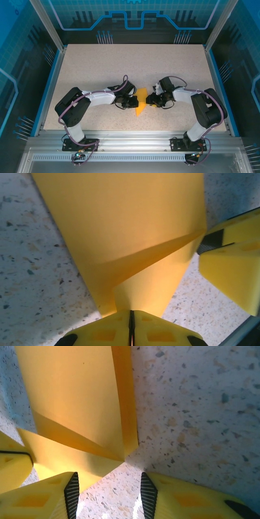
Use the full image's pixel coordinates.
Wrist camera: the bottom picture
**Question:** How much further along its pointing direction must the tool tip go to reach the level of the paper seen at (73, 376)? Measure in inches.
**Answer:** About 1.0 in

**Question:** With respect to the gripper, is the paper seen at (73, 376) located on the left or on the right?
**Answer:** Left

